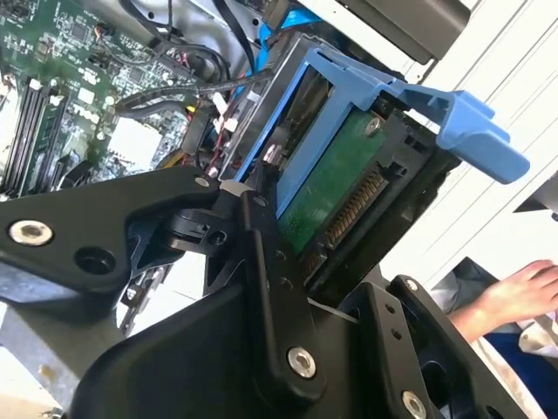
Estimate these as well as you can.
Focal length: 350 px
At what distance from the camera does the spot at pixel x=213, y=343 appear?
around 6.8 cm

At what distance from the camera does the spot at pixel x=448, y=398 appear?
around 9.1 cm

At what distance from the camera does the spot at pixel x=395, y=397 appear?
around 7.0 cm

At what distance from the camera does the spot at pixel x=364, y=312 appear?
around 9.8 cm

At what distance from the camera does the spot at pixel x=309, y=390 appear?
around 6.2 cm

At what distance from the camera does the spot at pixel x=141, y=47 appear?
around 32.7 cm

